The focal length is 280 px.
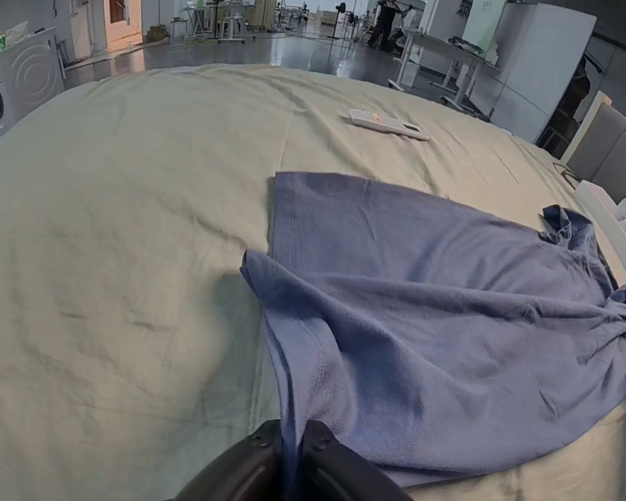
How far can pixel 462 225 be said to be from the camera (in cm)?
30.9

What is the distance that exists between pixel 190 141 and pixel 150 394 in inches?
13.05

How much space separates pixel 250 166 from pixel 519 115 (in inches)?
129.80

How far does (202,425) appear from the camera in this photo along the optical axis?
0.446 ft

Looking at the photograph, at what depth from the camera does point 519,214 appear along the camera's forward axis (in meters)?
0.391

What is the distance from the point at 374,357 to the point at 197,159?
302 mm

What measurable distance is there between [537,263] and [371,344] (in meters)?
0.294

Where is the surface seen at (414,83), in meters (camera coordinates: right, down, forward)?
(1.404, -2.410, 3.425)

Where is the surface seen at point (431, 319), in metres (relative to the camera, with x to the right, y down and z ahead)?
(0.096, 0.053, 0.210)

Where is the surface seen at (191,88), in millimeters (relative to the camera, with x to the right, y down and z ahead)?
(-260, -373, 535)

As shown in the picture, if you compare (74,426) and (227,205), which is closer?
(74,426)

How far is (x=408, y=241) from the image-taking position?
0.887ft

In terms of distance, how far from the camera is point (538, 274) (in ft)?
0.938

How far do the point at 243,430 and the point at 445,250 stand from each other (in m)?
0.245

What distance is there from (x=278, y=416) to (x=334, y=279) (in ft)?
0.353

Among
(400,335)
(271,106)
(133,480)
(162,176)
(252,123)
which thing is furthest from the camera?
(271,106)

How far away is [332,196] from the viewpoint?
0.297 meters

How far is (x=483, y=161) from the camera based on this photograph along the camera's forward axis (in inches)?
19.88

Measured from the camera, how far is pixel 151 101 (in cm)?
48.0

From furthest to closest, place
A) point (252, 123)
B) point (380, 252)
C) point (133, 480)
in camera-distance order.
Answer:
point (252, 123), point (380, 252), point (133, 480)

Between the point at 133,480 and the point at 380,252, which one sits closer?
the point at 133,480

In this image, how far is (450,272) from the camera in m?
0.250

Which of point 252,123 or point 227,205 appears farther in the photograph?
point 252,123
